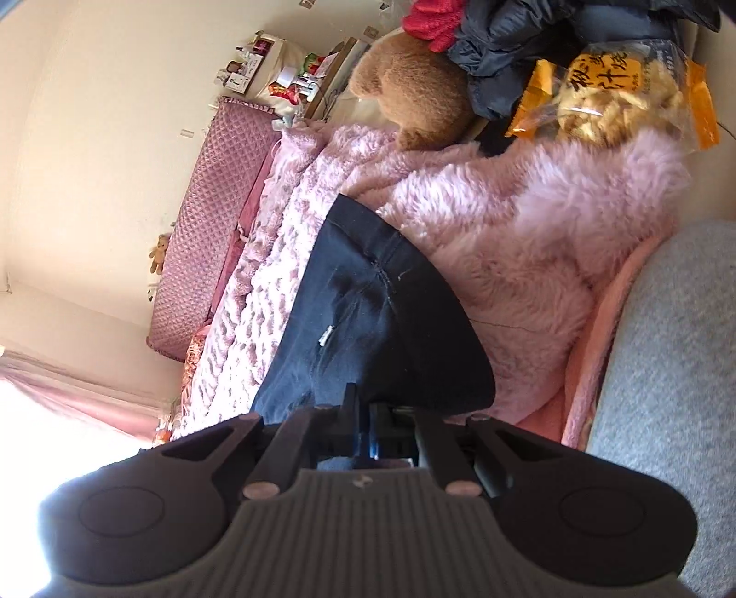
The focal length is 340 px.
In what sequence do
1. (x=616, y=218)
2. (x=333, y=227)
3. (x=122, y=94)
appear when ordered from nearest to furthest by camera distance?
(x=616, y=218), (x=333, y=227), (x=122, y=94)

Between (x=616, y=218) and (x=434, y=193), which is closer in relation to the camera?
(x=616, y=218)

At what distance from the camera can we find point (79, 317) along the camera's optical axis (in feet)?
6.852

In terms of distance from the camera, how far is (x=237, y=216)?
201.6cm

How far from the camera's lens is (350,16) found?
170.8 cm

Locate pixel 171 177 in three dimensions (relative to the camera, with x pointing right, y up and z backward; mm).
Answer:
(-1346, 921, -2017)

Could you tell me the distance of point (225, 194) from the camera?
194.0 cm

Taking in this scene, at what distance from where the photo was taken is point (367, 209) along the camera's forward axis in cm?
33.8

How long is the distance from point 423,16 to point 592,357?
1.078 ft

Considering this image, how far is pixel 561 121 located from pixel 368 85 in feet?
0.738

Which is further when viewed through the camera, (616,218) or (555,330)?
(555,330)

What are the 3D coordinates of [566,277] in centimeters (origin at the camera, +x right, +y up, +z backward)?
(11.3, 1.8, -17.0)

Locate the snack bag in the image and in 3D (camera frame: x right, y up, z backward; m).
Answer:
(612, 92), at (0.153, 0.133, -0.138)

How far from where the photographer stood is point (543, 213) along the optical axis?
0.548ft

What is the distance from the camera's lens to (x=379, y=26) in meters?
1.742

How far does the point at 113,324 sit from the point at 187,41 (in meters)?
2.236

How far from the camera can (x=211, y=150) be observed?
5.920 ft

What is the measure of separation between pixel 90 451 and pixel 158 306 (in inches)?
47.85

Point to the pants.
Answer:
(368, 313)
